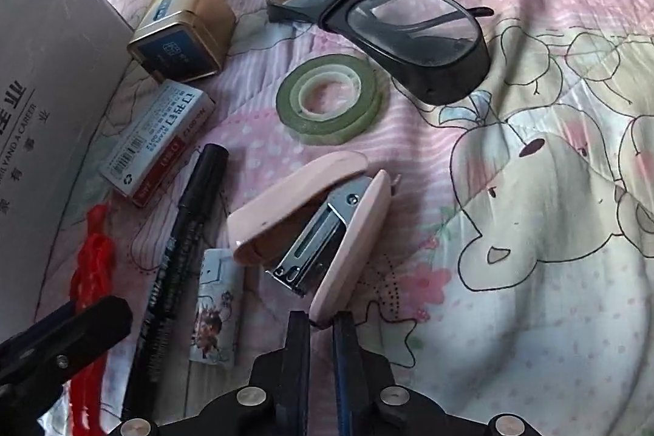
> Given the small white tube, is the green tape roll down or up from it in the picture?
up
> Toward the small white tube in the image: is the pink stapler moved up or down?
down
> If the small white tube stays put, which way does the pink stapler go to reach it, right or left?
left
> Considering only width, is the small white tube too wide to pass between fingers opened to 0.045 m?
no
